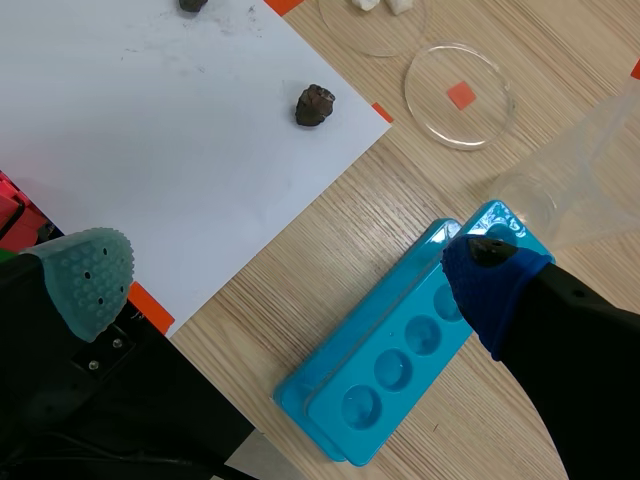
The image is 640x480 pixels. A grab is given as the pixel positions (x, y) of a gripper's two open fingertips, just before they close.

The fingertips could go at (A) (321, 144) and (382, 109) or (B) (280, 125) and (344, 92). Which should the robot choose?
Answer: B

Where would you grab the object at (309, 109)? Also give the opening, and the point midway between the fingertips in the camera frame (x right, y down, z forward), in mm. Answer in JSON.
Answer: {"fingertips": [[283, 100], [342, 122]], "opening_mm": 45, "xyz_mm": [-9, -91, 280]}

